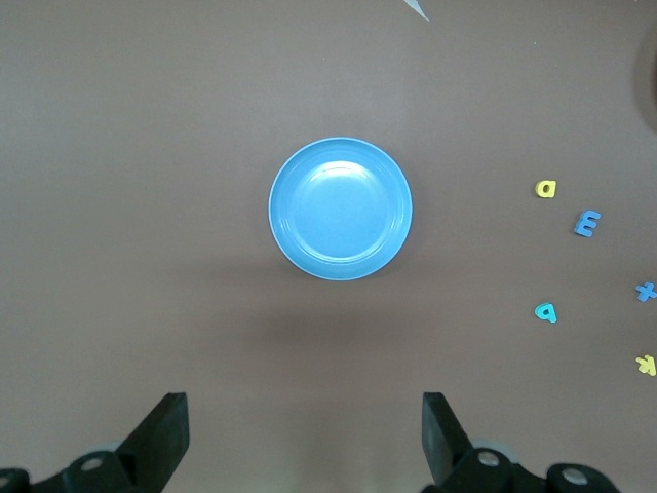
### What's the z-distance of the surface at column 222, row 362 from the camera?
613 mm

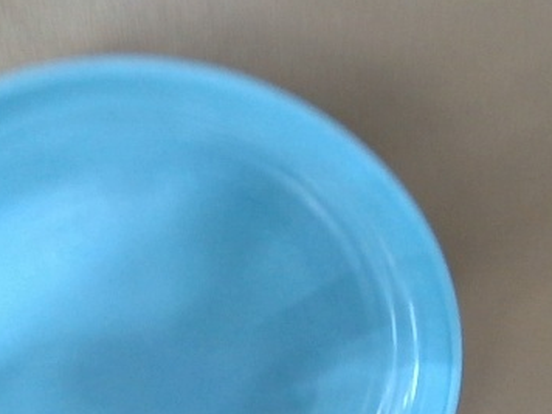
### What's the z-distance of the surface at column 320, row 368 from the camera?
197 mm

